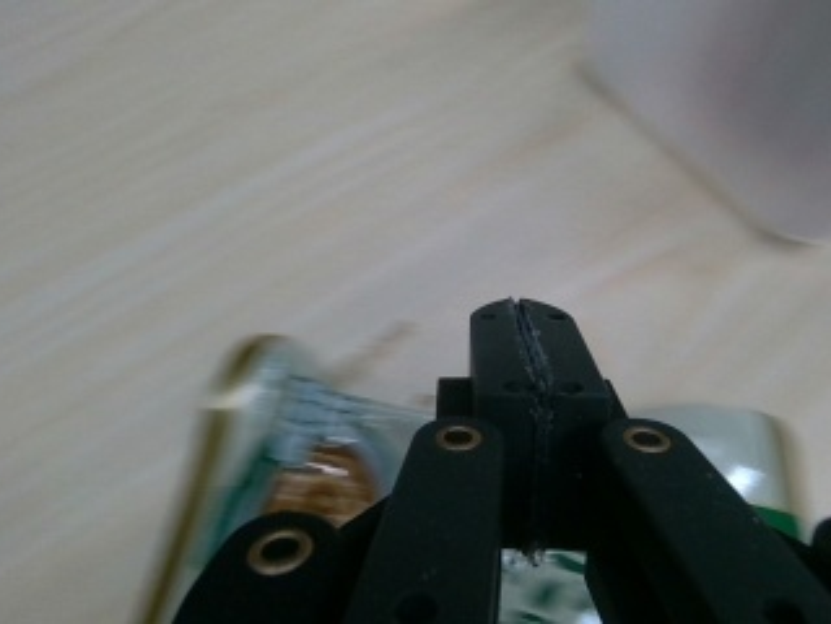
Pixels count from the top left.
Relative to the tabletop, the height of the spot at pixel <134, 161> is 0.000 m.
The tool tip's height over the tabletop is 0.071 m.
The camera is 0.177 m above the tabletop.
